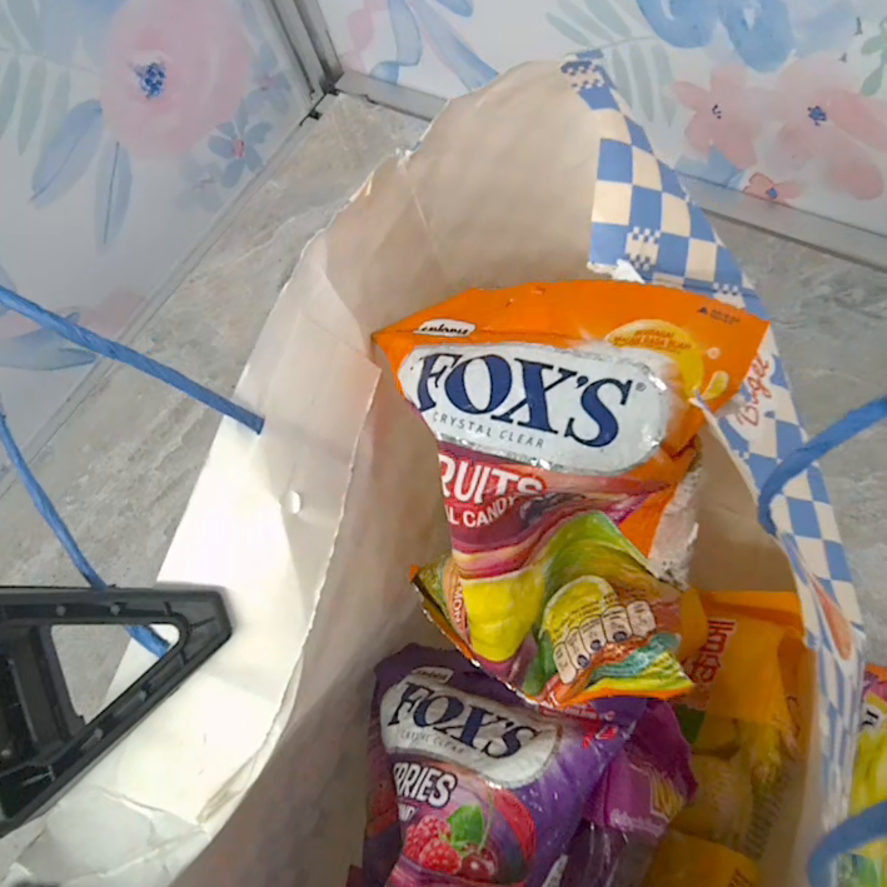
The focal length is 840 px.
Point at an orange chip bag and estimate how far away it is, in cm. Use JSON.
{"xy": [564, 382], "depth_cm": 23.9}
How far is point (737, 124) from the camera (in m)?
0.561
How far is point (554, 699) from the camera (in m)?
0.270
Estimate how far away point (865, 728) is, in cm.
38.1
